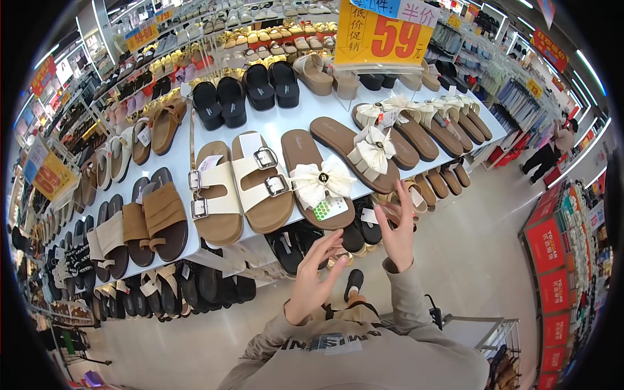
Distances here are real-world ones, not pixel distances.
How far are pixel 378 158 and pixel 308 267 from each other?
0.771 ft

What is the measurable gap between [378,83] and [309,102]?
0.246 m

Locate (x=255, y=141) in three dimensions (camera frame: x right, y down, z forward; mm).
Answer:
(-120, -114, 375)

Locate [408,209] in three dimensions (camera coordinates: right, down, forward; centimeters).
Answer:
(18.0, 2.2, 36.2)

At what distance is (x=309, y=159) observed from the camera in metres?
0.403

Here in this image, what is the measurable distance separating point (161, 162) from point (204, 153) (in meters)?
0.159

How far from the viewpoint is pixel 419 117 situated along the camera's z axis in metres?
0.486

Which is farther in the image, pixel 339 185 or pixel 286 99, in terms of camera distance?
pixel 286 99

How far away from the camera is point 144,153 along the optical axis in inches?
15.85

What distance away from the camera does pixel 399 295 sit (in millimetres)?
363

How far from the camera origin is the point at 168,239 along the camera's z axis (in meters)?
0.326

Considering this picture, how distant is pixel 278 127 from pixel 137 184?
41.3cm

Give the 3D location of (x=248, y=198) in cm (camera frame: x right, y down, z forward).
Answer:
(-11.9, 0.0, 33.9)

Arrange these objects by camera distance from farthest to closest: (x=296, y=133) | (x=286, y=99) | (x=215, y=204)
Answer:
(x=286, y=99) → (x=296, y=133) → (x=215, y=204)

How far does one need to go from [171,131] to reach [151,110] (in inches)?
7.12

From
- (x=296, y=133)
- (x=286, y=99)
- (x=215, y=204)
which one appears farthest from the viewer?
(x=286, y=99)

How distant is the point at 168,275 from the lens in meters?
0.523

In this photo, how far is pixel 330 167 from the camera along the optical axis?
34.2 centimetres

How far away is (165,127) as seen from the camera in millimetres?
452

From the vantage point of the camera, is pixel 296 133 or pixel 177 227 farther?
pixel 296 133

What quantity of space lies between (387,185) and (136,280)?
918mm

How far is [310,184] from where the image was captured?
337 millimetres

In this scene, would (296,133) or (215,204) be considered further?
(296,133)
